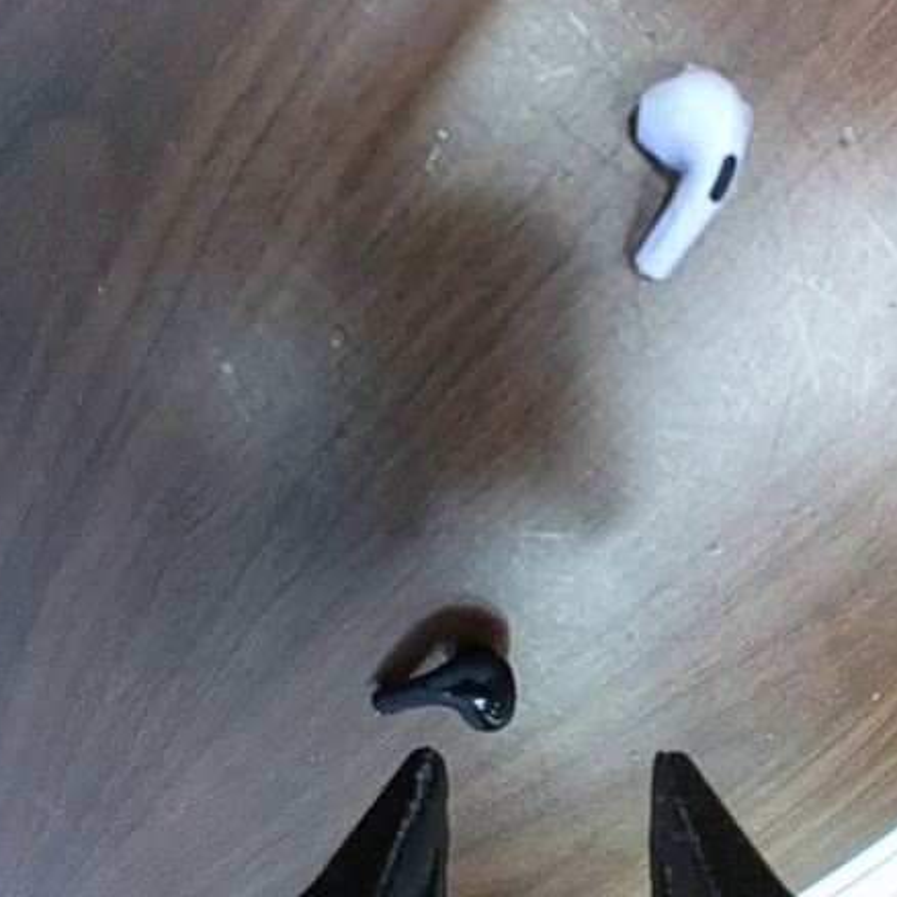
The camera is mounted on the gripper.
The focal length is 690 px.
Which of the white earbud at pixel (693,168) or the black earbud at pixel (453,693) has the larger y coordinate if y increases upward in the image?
the white earbud
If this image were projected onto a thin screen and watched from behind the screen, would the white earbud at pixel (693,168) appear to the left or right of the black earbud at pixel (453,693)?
left
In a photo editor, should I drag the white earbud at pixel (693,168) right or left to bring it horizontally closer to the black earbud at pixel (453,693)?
left
